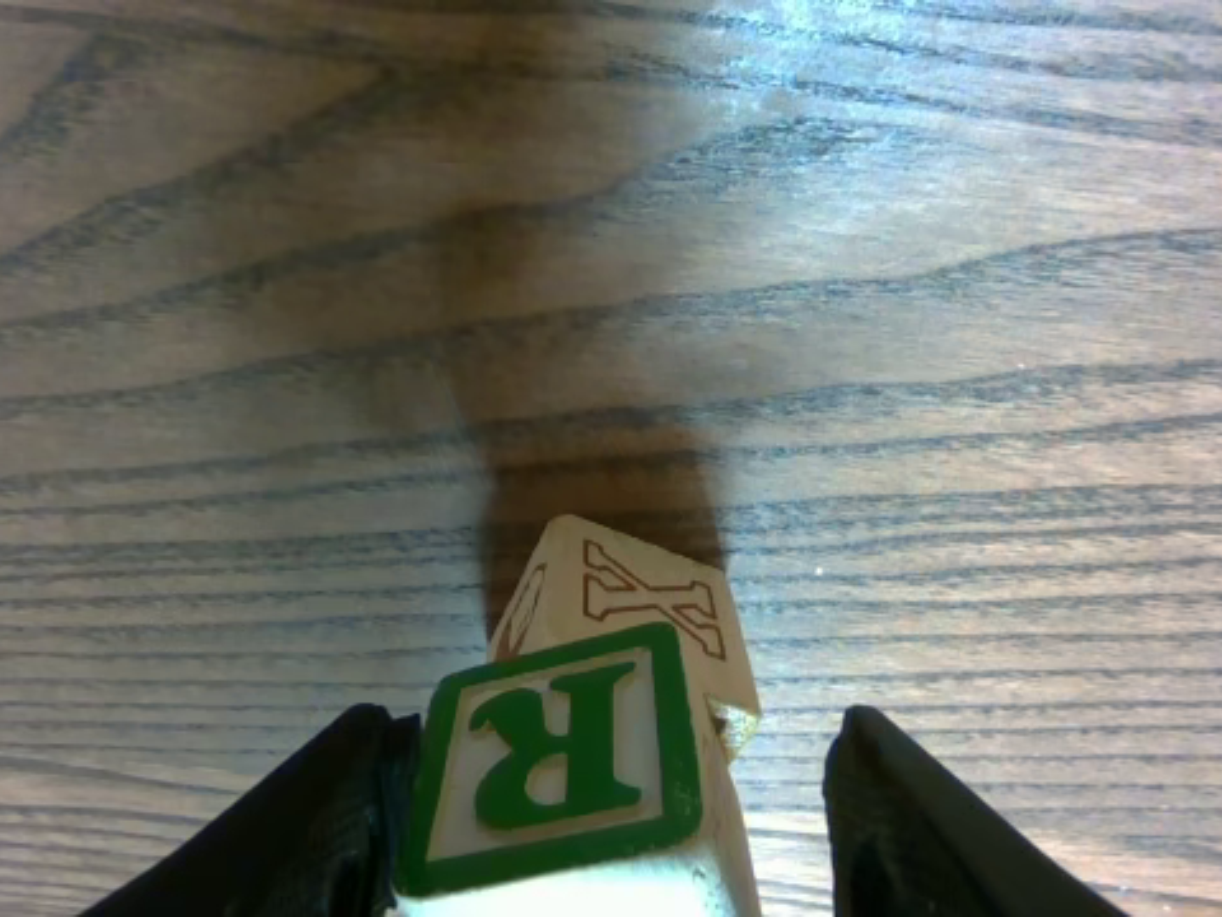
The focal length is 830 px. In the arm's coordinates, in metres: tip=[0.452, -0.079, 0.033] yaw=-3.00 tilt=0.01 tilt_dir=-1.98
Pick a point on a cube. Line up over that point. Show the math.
Cube: pixel (574, 793)
Going straight down, the gripper lands at: (590, 573)
Gap right in the image ~ -0.001 m
Gap up in the image ~ 0.011 m (as if seen from straight overhead; perspective puts the point's pixel below the landing spot)
Image right, in the arm's axes = (cos(yaw), sin(yaw)) = (cos(-3.00), sin(-3.00)) = (-0.990, -0.141)
Image up, in the arm's axes = (-sin(yaw), cos(yaw)) = (0.141, -0.990)
Move = gap right * image right + gap up * image up = -0.001 * (-0.990, -0.141) + 0.011 * (0.141, -0.990) = (0.003, -0.011) m
New position = tip + move = (0.452, -0.079) + (0.003, -0.011) = (0.455, -0.090) m
Distance to move = sqrt(0.003**2 + (-0.011)**2) = 0.011 m
Lined up to begin with (within 0.02 m)? 0.011 < 0.02, so yes
